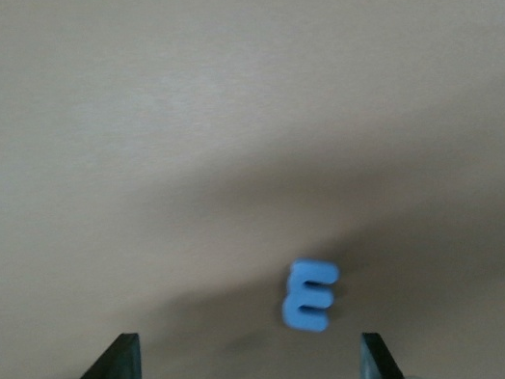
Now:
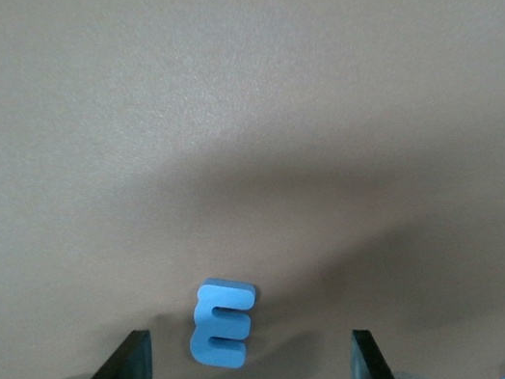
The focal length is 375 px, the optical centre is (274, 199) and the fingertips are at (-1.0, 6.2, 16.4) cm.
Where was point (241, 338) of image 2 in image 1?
[325, 307]
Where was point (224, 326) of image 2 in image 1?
[312, 297]
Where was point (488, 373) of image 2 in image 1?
out of view
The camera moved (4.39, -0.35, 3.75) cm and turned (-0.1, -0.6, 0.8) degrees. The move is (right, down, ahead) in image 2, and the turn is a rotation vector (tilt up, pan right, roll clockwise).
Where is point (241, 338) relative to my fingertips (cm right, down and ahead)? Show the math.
In image 1: (325, 307)
Lens distortion: small
With the camera's turn undone = (325, 307) rotated by (0.1, 0.6, -0.8) degrees = (330, 306)
Shift in x = 330 - 241 = 89 px
Pixels from centre = 330 - 274 = 56 px
Depth = (focal length * move right - pixels from centre * move ahead) / shift = (375 * 4.39 - 56 * 3.75) / 89 = (1646.25 - 210) / 89 = 1436.25 / 89 = 16.1 cm
Right of the camera = (x - centre x) * depth / focal length = (241 - 274) * 16.1 / 375 = -1.4 cm
Down from the camera = (y - centre y) * depth / focal length = (338 - 199) * 16.1 / 375 = 6.0 cm
Offset = (right, down, depth) - fingertips = (-1.4, 6.0, 16.1) - (-1.0, 6.2, 16.4) = (-0.4, -0.2, -0.3) cm
Would the fingertips close on that exact spot? yes
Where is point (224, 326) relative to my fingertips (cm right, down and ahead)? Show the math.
In image 1: (312, 297)
Lens distortion: small
With the camera's turn undone = (312, 297) rotated by (0.1, 0.6, -0.8) degrees = (317, 296)
Shift in x = 317 - 224 = 93 px
Pixels from centre = 317 - 274 = 43 px
Depth = (focal length * move right - pixels from centre * move ahead) / shift = (375 * 4.39 - 43 * 3.75) / 93 = (1646.25 - 161.25) / 93 = 1485 / 93 = 16.0 cm
Right of the camera = (x - centre x) * depth / focal length = (224 - 274) * 16.0 / 375 = -2.1 cm
Down from the camera = (y - centre y) * depth / focal length = (326 - 199) * 16.0 / 375 = 5.4 cm
Offset = (right, down, depth) - fingertips = (-2.1, 5.4, 16.0) - (-1.0, 6.2, 16.4) = (-1.1, -0.8, -0.4) cm
Would the fingertips close on that exact spot? yes
